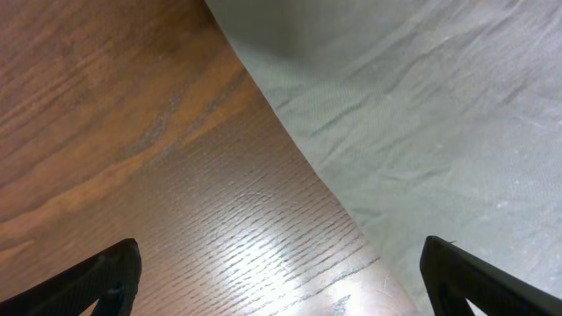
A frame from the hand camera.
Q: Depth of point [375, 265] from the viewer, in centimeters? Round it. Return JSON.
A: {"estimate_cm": 23}
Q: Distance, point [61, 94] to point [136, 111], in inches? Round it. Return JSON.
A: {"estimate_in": 2}
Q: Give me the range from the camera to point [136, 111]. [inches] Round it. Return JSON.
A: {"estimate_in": 8}
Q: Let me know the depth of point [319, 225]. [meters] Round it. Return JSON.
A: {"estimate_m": 0.22}
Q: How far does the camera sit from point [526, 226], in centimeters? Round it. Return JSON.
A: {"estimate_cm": 22}
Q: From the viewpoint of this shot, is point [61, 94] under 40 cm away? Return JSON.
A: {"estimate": true}
